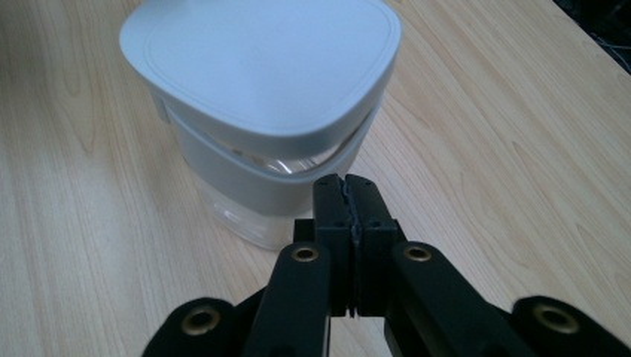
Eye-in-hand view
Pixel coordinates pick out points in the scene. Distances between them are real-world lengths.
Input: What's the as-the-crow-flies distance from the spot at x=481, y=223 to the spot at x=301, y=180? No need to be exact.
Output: 7 inches
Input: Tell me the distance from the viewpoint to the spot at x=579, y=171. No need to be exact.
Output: About 10 inches.
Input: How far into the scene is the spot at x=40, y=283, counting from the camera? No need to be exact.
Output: The camera is 7 inches from the spot at x=40, y=283.
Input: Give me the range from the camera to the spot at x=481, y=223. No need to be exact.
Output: The spot at x=481, y=223 sits about 9 inches away.
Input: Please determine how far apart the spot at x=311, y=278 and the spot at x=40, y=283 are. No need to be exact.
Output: The distance is about 7 inches.
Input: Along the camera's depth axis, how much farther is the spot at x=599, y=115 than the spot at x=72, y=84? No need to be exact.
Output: by 3 inches
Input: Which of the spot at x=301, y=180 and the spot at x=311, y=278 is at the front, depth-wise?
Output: I'd say the spot at x=311, y=278.
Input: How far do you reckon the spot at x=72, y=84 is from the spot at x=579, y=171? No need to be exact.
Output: ~15 inches
